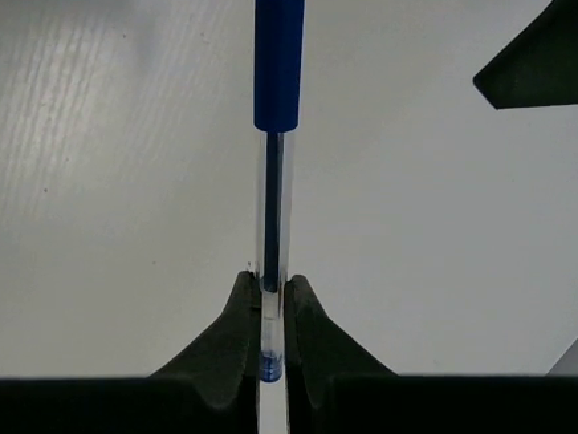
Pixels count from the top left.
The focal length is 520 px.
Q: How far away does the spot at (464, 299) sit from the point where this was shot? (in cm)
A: Close to 48.9 cm.
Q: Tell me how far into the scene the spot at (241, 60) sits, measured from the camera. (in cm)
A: 27.5 cm.
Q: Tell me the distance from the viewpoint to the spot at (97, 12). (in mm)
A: Around 235 mm.
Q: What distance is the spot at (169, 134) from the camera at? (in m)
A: It's about 0.282 m away.
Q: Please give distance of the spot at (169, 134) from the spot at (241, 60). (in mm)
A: I get 56 mm.
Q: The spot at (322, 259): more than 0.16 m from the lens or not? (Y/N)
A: Y.
